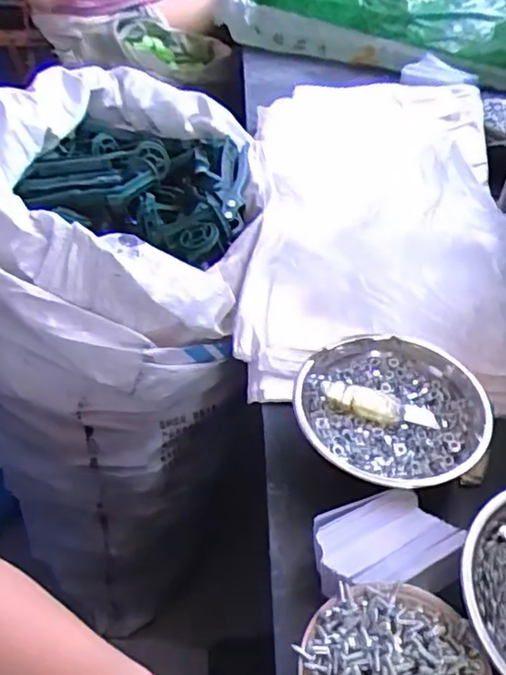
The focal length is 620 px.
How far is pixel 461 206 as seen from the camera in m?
0.556

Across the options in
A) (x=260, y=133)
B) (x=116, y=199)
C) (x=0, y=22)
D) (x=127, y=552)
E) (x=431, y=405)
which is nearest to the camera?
(x=431, y=405)

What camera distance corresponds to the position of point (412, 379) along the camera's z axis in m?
0.577

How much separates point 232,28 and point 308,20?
0.653 feet

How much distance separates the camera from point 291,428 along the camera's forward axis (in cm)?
58.0

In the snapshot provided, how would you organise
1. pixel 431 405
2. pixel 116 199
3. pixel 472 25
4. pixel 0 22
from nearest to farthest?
pixel 431 405
pixel 116 199
pixel 472 25
pixel 0 22

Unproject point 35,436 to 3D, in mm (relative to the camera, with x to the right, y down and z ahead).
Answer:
(-254, 119, 733)

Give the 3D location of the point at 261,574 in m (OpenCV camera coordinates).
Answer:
(0.012, 0.321, 0.804)

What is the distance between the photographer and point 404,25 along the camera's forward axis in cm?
113.1

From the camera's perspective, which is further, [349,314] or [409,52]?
[409,52]

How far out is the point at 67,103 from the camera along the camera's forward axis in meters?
0.872

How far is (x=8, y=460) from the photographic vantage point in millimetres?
813

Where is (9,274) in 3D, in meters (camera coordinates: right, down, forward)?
(-0.239, -0.059, 0.637)

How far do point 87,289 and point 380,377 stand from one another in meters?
0.303

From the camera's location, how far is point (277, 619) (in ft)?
1.385

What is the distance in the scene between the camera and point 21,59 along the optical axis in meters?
1.904

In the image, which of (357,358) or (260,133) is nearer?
(357,358)

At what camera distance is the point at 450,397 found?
55.9cm

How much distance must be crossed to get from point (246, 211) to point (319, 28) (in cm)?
52.9

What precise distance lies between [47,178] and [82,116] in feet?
0.394

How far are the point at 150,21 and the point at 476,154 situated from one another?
99.6 cm

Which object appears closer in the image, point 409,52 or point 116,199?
point 116,199

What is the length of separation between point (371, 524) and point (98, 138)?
2.156ft
